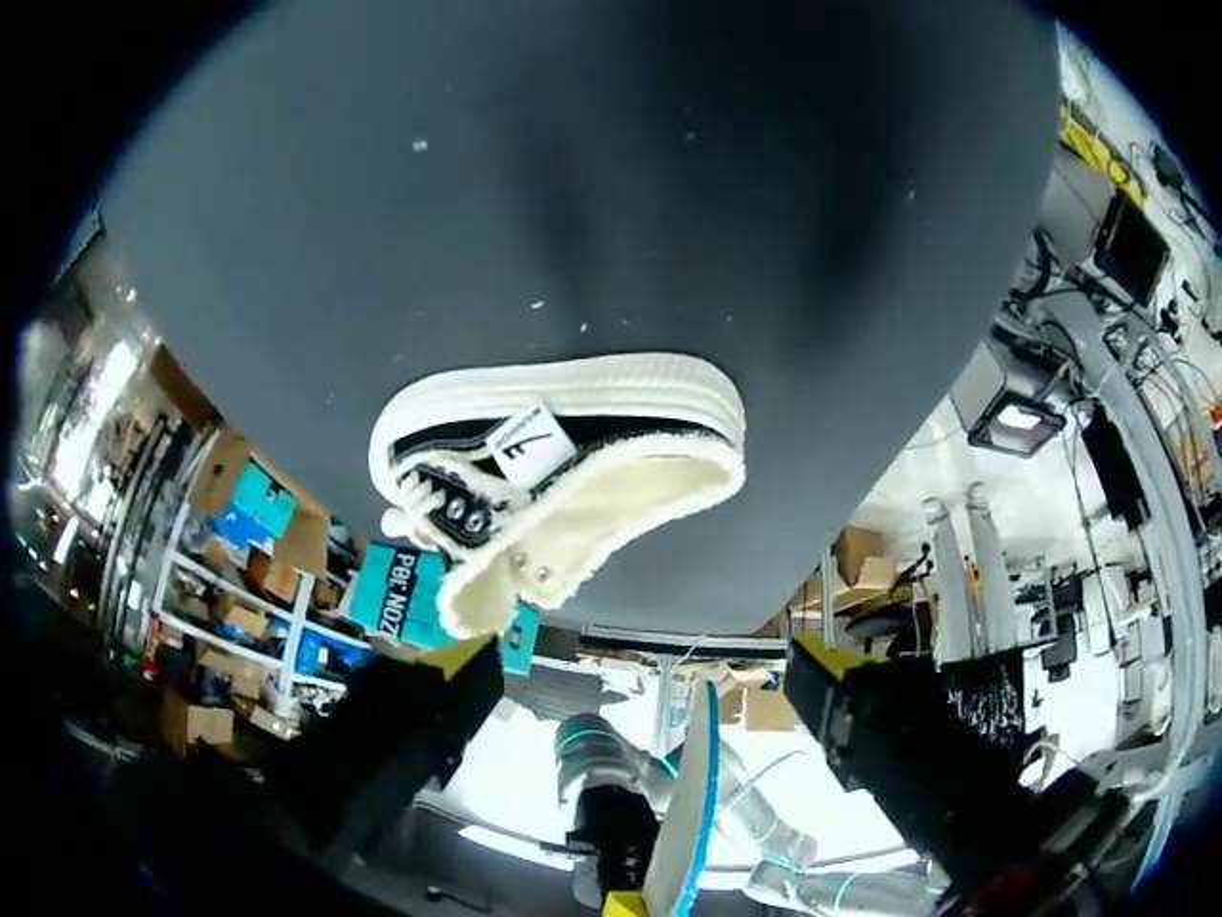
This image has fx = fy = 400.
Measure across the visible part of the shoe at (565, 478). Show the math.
Physical size: about 11.9 cm
Endpoints: (540, 366), (588, 576)
Size in the image = sqrt((588 - 540)^2 + (576 - 366)^2) = 215 px
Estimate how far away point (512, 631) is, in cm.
72.0
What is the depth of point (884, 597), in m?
1.903
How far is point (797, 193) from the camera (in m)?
0.106
